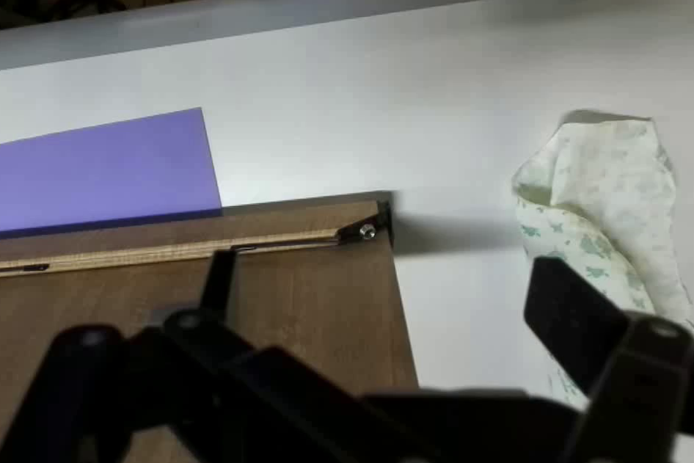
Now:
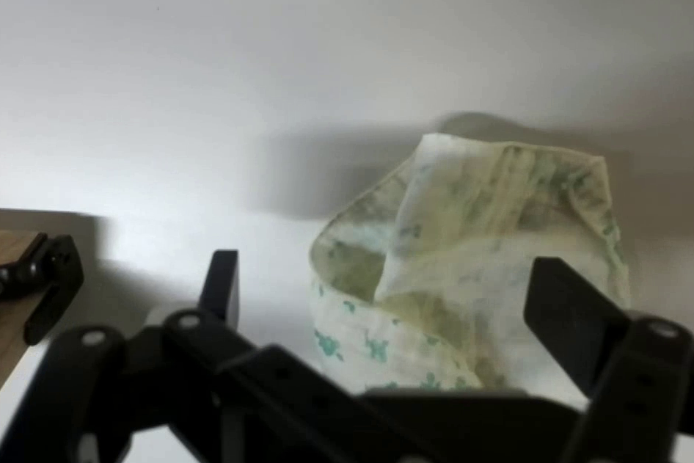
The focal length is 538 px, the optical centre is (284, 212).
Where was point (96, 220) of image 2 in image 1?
[392, 192]
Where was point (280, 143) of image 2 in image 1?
[484, 139]
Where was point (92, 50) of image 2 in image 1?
[384, 109]
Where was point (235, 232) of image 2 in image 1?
[465, 187]
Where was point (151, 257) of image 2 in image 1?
[422, 207]
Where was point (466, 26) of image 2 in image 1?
[572, 67]
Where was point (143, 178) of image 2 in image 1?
[415, 168]
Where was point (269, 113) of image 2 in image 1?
[477, 125]
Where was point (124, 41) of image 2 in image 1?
[400, 102]
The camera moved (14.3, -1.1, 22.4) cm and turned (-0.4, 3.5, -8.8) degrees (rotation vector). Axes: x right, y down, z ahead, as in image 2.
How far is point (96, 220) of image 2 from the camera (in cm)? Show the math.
In image 1: (392, 192)
Lens distortion: small
Corrected for the turn = (392, 192) rotated by (0.4, -3.5, 8.8) degrees = (360, 203)
Disparity in x = 360 - 96 = 264 px
Pixels from centre = 360 - 284 = 76 px
Depth = (focal length · move right - pixels from centre · move ahead) / disparity = (538 · 14.3 - 76 · 22.4) / 264 = (7693.4 - 1702.4) / 264 = 5991 / 264 = 22.7 cm
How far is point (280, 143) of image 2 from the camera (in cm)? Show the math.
In image 1: (484, 139)
Lens distortion: small
Corrected for the turn = (484, 139) rotated by (0.4, -3.5, 8.8) degrees = (456, 165)
Disparity in x = 456 - 280 = 176 px
Pixels from centre = 456 - 284 = 172 px
Depth = (focal length · move right - pixels from centre · move ahead) / disparity = (538 · 14.3 - 172 · 22.4) / 176 = (7693.4 - 3852.8) / 176 = 3840.6 / 176 = 21.8 cm
